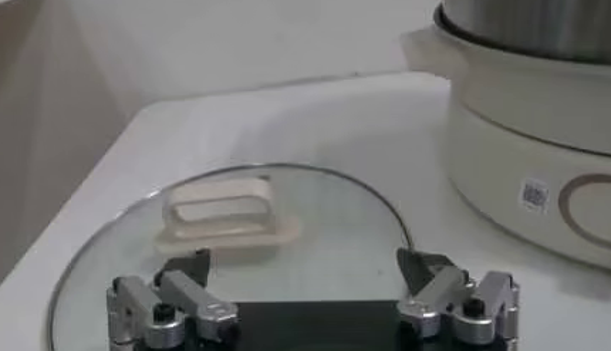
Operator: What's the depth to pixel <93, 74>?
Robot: 68.8 cm.
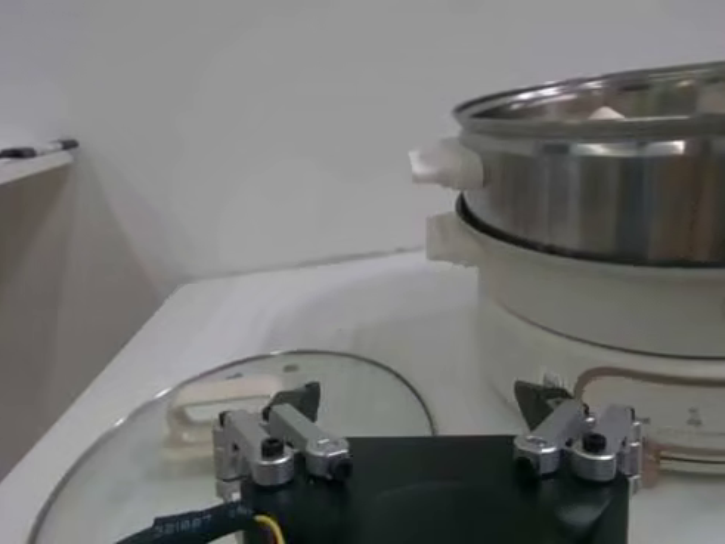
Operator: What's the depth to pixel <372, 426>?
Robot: 37.5 cm.
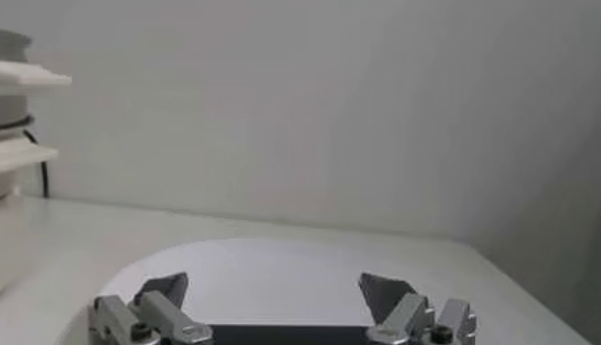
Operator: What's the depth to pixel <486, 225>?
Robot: 70.5 cm.
